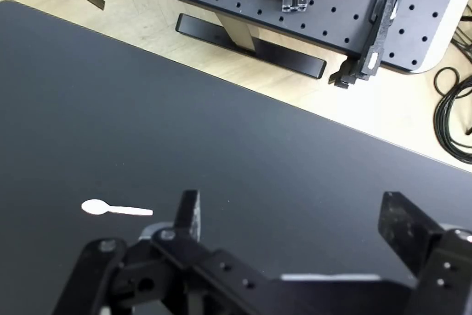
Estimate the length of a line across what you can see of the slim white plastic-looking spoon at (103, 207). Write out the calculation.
Real span ~ 14.1 cm
Edges: (81, 204), (146, 215)
Apparent span = sqrt((146 - 81)**2 + (215 - 204)**2) = 66 px
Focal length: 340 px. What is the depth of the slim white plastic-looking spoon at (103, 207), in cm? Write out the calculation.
Depth = focal length * real span / apparent span = 340 * 14.1 / 66 = 72.6 cm
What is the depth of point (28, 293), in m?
0.767
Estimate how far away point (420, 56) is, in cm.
57.4
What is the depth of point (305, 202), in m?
0.648
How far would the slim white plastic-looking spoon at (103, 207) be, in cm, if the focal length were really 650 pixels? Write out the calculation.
Depth = focal length * real span / apparent span = 650 * 14.1 / 66 = 138.9 cm
